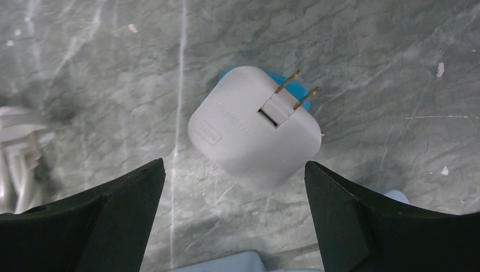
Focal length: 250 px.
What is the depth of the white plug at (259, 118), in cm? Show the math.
Physical size ~ 6.4 cm
Opposite edges: (217, 84), (309, 159)
Size in the image = sqrt((309 - 217)**2 + (159 - 84)**2) = 119 px
Distance from the camera = focal length * physical size / size in the image = 250 * 6.4 / 119 = 13.4 cm
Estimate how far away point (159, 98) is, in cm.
17.0
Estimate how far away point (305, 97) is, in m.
0.128
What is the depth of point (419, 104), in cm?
14.9
